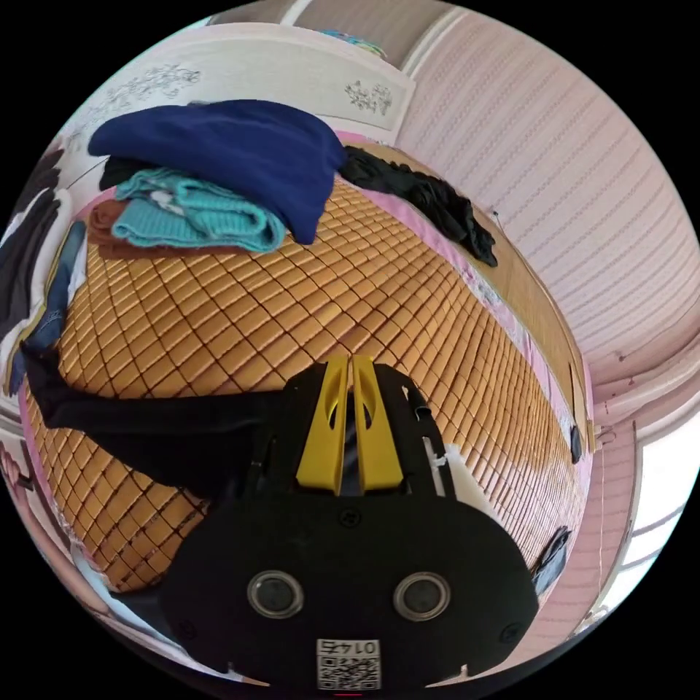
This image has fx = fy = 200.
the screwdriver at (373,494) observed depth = Not in this picture
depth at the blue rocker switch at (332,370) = Blue rocker switch not visible
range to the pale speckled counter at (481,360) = Not found
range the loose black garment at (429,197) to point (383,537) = 614mm
